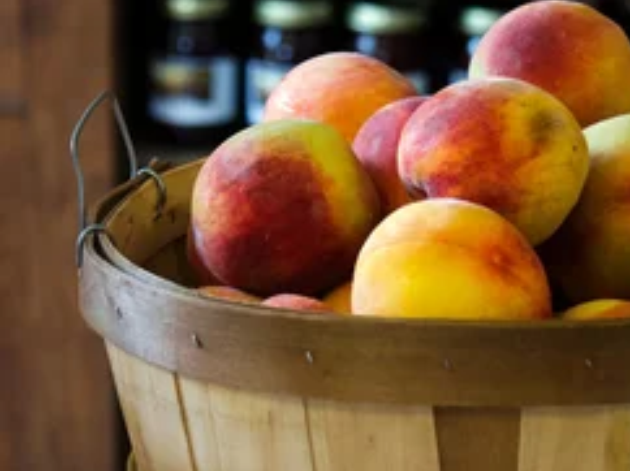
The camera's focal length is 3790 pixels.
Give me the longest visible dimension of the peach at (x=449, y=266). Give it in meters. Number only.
0.08
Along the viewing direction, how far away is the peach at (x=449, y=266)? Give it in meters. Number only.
1.57
